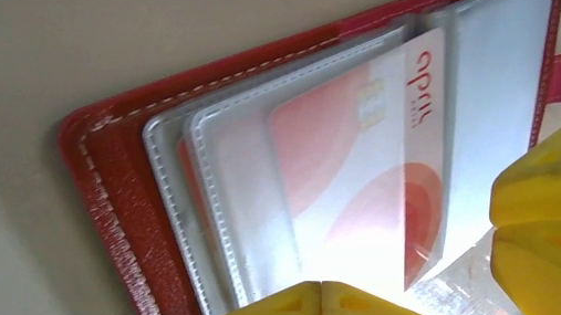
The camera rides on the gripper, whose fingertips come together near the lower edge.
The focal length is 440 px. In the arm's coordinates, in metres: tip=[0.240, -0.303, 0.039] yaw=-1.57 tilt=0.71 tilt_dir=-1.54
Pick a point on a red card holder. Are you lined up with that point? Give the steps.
Red card holder: at (105, 156)
Going straight down, the gripper lands at: (288, 275)
Offset right in the image ≈ -0.031 m
Offset up in the image ≈ 0.039 m
Image right, in the arm's axes = (cos(yaw), sin(yaw)) = (cos(-1.57), sin(-1.57)) = (0.001, -1.000)
Image up, in the arm's axes = (-sin(yaw), cos(yaw)) = (1.000, 0.001)
Move = offset right · image right + offset up · image up = -0.031 · (0.001, -1.000) + 0.039 · (1.000, 0.001) = (0.039, 0.031) m
Target = tip + move = (0.240, -0.303) + (0.039, 0.031) = (0.279, -0.272) m
Length of the move = √(0.039² + 0.031²) = 0.050 m
Lined up (within 0.02 m)? 0.050 ≥ 0.02, so no
